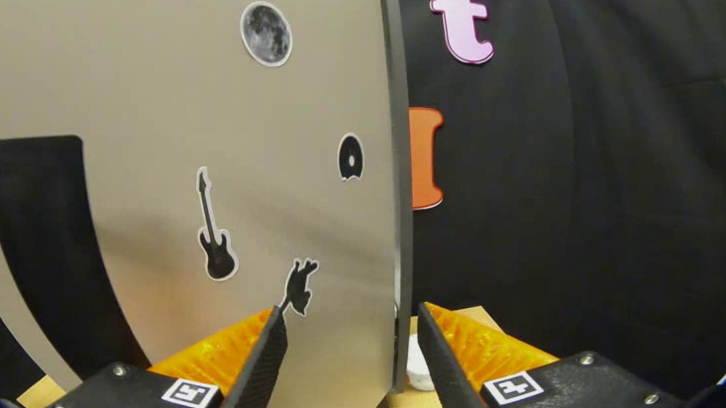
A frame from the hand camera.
Could you check which is nearer to the camera, pixel (388,297) or pixel (492,227)? Pixel (388,297).
What is the Euclidean distance between pixel (476,290) and pixel (359,280) (metres)? A rough figure will do. 0.81 m.
From where this photo was taken, how far away is pixel (473,279) (metres)? A rough figure will do. 0.99 m.
Say the depth of pixel (359,280). (Unit: metres) A rough figure will do. 0.33 m.
Camera distance of pixel (445,169) (metres)? A rough figure will do. 0.91 m.
If I'm looking through this camera, how far away is pixel (533,117) (metres)? A rough figure will do. 0.89 m.
